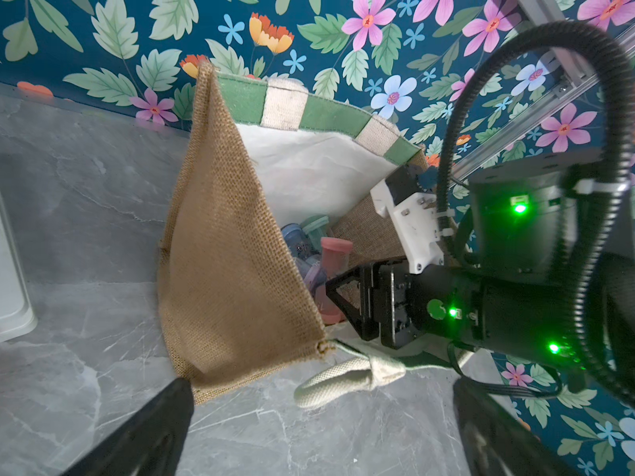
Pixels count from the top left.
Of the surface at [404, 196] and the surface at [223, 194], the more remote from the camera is the surface at [404, 196].
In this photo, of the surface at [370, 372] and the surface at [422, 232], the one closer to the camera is the surface at [370, 372].
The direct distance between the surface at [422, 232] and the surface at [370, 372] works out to 12cm.
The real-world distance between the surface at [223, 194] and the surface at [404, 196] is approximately 15cm.
